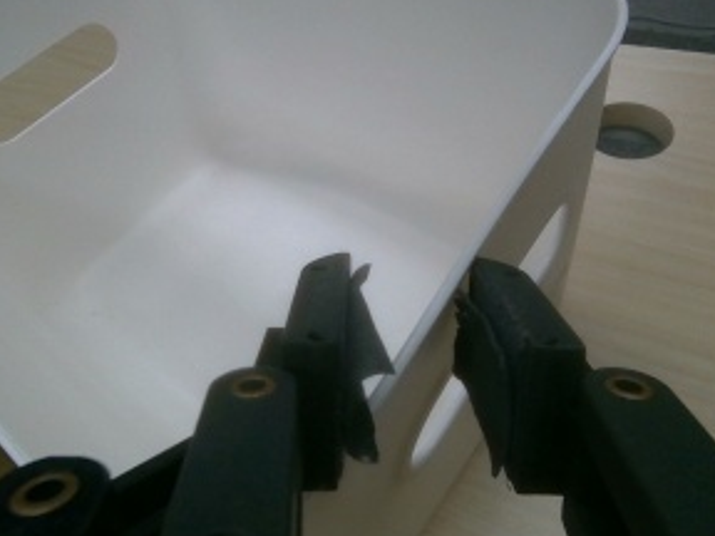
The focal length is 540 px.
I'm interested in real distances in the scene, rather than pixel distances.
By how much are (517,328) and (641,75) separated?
12.80 inches

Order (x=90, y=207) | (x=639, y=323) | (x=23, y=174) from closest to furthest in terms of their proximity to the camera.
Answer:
(x=639, y=323) < (x=23, y=174) < (x=90, y=207)

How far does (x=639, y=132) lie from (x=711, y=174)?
55 millimetres

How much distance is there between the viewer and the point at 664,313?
0.244 metres

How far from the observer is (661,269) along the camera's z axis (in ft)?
0.842

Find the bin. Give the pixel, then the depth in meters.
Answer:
(209, 127), 0.315 meters

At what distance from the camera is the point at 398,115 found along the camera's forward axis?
25.4 cm

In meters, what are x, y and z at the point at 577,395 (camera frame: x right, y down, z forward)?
(0.029, 0.017, 0.070)

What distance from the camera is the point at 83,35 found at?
494mm

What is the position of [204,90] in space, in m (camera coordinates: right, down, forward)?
(-0.086, -0.101, 0.306)

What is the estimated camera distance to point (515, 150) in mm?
223

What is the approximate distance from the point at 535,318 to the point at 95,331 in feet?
0.839

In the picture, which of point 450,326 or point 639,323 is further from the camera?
point 639,323

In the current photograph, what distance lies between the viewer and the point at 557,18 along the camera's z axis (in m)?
0.182

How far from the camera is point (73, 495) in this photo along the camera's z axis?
0.056m

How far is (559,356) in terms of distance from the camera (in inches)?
2.77

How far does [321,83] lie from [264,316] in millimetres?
123

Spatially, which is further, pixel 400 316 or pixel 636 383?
pixel 400 316
